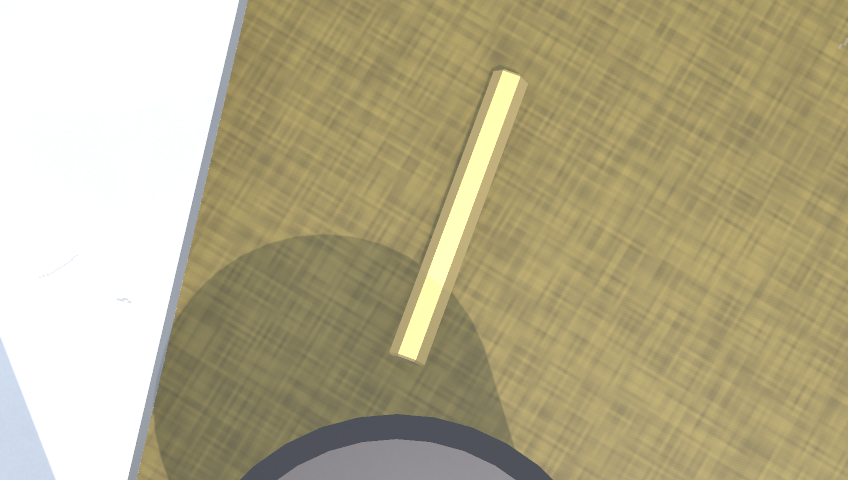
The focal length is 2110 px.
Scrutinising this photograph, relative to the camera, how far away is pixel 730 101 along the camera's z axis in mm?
444

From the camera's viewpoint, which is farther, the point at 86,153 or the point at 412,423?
the point at 86,153

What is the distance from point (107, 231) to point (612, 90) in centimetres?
11.0

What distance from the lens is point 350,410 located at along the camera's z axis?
43.3cm

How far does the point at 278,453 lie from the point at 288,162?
0.137m

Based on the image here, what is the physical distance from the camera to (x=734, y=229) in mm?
440

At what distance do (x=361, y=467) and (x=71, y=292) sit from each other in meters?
0.131

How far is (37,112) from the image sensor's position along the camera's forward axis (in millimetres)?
429

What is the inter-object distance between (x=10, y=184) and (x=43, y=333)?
0.103ft

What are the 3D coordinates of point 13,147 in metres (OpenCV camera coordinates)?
(-0.083, -0.019, 0.428)

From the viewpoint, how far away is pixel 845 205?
17.36 inches

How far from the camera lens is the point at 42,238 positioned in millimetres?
425

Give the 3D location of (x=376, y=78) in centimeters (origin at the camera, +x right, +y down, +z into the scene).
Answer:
(-1.0, -3.4, 44.5)

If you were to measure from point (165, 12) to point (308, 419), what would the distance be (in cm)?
8.9

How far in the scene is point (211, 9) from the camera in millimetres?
433

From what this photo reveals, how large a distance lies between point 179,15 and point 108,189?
0.128 ft

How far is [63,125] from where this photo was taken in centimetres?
42.9

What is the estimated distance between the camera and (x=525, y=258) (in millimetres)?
439

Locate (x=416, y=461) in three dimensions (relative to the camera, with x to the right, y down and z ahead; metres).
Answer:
(-0.001, 0.033, 0.310)

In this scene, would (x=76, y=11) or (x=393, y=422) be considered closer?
(x=393, y=422)
